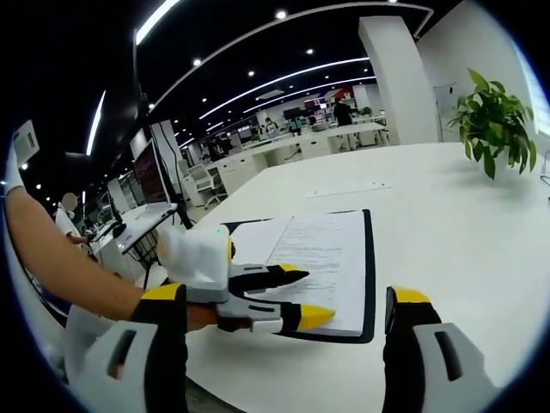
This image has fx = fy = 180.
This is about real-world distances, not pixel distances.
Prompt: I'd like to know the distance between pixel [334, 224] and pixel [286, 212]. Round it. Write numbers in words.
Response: Eighteen centimetres

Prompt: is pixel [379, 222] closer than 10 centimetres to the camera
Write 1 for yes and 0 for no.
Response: 0

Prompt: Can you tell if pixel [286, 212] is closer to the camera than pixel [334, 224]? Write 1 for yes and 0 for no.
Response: 0

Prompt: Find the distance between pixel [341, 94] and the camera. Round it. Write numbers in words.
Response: Five hundred thirty-three centimetres

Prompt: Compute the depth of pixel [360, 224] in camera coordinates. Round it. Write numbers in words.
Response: Thirty-six centimetres

